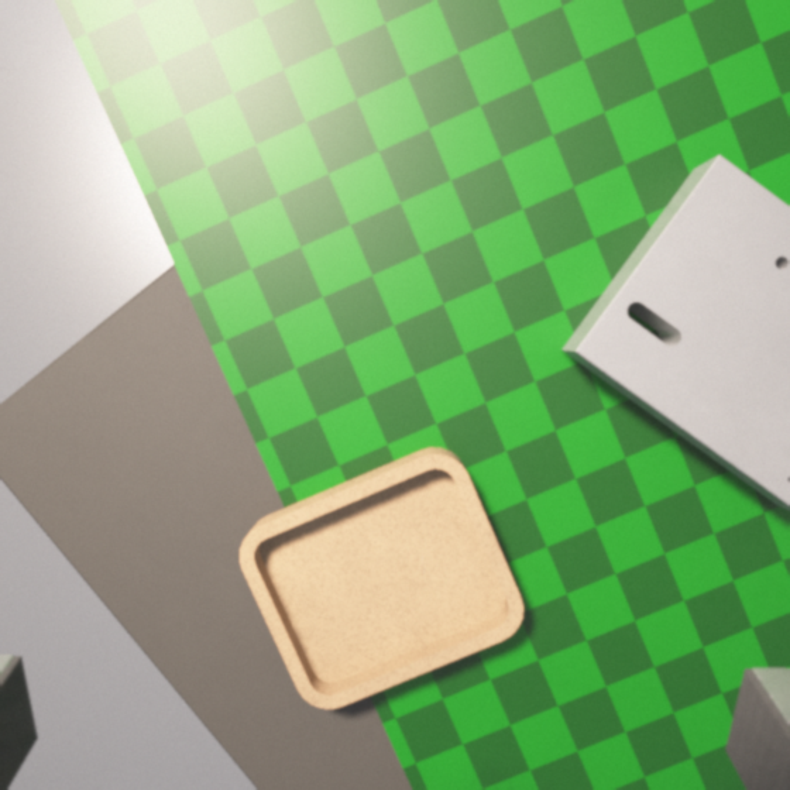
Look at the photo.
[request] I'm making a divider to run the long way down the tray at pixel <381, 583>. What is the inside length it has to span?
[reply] 9.5 cm.
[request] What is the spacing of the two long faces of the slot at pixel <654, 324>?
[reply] 0.8 cm.
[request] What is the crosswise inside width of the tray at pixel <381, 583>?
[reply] 7.7 cm.
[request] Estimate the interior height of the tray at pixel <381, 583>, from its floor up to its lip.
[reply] 1.2 cm.
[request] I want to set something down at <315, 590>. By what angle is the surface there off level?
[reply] 0°.
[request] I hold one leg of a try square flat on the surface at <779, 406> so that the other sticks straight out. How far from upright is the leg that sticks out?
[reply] 0°.
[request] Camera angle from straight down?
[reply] 5°.
